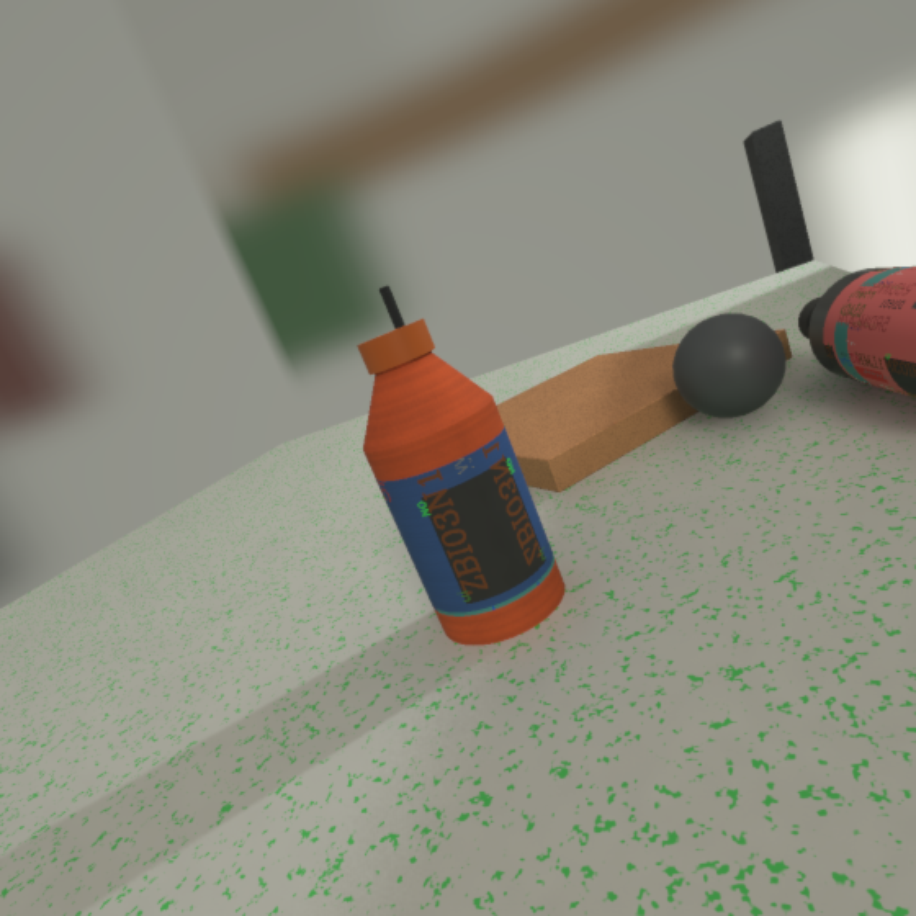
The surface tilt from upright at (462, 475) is 0 deg.
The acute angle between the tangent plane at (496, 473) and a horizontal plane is 90 deg.
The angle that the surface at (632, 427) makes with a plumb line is 0 deg.
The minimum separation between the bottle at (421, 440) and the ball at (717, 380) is 0.161 m.
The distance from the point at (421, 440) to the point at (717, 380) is 0.220 m.
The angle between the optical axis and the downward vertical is 76 deg.
